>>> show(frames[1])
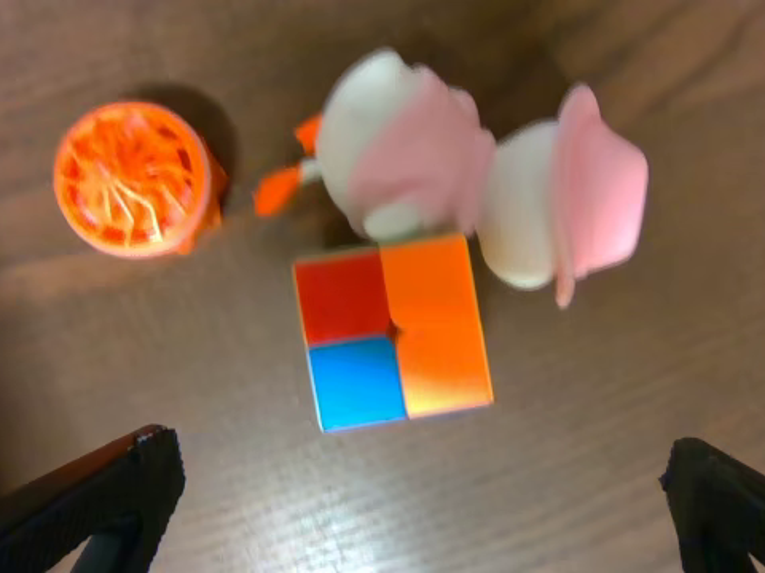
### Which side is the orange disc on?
Left.

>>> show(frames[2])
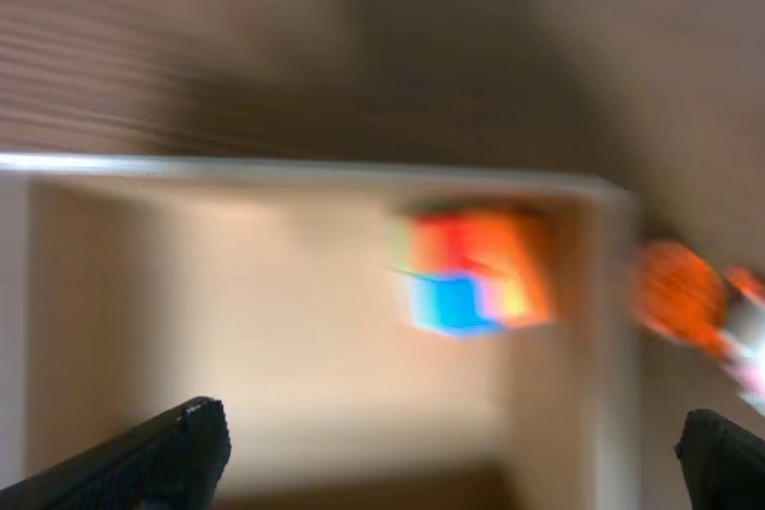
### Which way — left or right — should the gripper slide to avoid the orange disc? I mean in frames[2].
Left.

